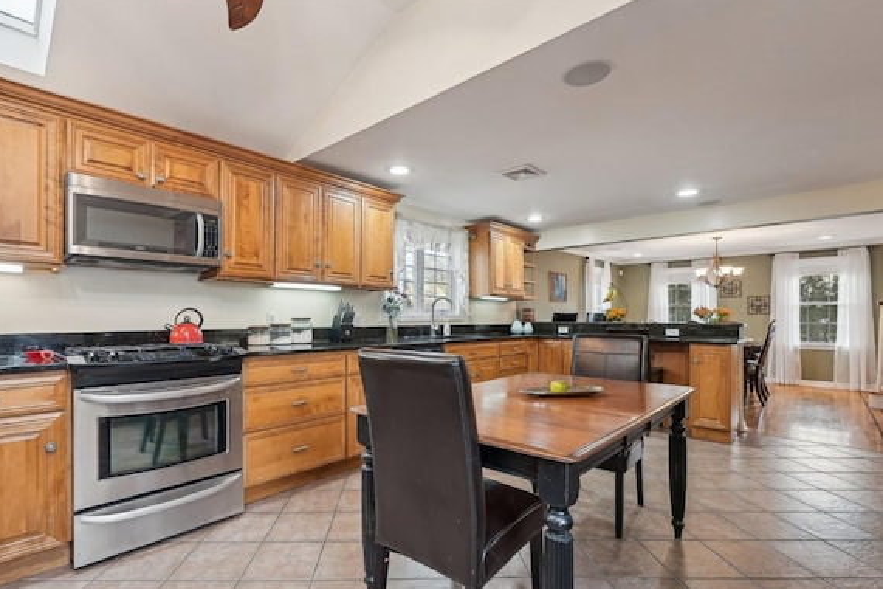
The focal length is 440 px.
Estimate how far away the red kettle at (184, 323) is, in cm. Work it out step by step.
Endpoints: (186, 307), (186, 344)
True span ≈ 22.7 cm
Apparent span = 344 - 307 = 37 px
Distance = focal length · true span / apparent span = 440 · 22.7 / 37 = 269.9 cm
